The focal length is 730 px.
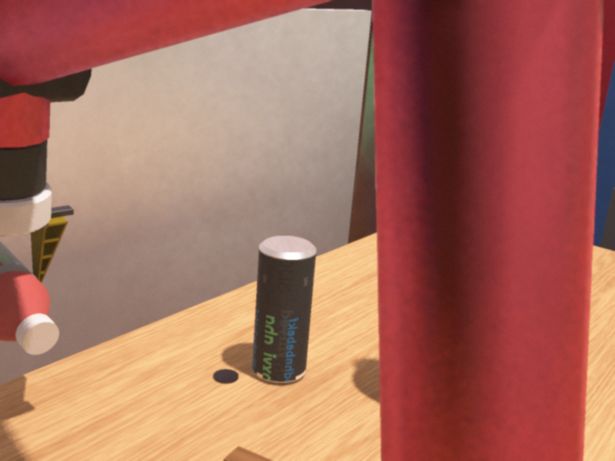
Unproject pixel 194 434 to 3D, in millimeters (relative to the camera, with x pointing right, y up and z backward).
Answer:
(-95, -170, -612)

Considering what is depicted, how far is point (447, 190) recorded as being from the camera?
212 millimetres

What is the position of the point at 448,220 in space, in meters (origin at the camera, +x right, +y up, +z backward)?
(0.041, 0.003, -0.213)

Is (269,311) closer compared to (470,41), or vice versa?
(470,41)

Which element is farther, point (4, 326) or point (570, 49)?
point (4, 326)

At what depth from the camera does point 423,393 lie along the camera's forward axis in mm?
231

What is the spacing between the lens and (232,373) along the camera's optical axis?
703mm

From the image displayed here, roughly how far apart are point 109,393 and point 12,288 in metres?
0.134

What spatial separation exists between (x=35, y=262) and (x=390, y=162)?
19.44 inches

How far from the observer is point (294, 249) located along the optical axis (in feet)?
2.170

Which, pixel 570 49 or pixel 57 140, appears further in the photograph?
pixel 57 140

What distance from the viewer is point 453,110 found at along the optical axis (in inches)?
8.12

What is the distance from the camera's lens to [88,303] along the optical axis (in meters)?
0.980

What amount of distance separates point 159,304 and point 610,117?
2.052 metres

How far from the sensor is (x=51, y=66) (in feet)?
1.483

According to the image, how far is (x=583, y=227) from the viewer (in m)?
0.221

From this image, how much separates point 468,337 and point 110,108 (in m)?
0.788
